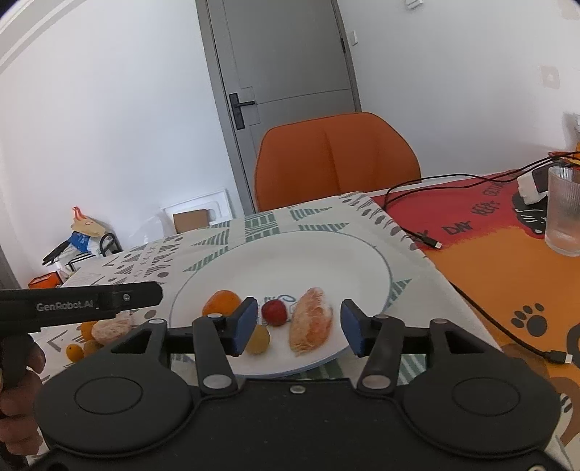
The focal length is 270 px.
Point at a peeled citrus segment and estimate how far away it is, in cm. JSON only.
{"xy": [312, 324], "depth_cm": 20.5}
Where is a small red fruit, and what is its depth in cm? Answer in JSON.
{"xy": [274, 312], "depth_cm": 23.1}
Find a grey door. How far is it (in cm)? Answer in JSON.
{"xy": [283, 73], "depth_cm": 142.3}
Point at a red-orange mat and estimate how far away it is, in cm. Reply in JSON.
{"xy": [508, 275], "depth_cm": 23.0}
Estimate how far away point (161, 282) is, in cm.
35.6
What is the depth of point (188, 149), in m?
1.538
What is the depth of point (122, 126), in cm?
139.0
